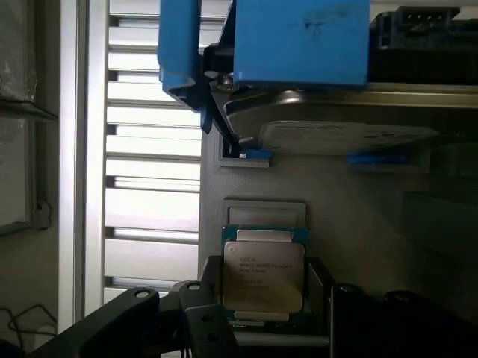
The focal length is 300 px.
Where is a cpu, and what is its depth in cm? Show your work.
Pixel: (263, 274)
Edges: (261, 319), (265, 228)
Apparent size = √((265 − 261)² + (319 − 228)²) = 91 px
Real size ≈ 4.4 cm
Depth = focal length × real size ÷ apparent size = 300 × 4.4 ÷ 91 = 14.5 cm
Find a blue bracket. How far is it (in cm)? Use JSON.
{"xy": [299, 42], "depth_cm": 5.6}
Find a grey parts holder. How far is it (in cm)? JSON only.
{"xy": [358, 223], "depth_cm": 21.0}
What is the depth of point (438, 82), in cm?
6.2
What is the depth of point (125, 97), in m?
0.221
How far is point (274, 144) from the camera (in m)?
0.150
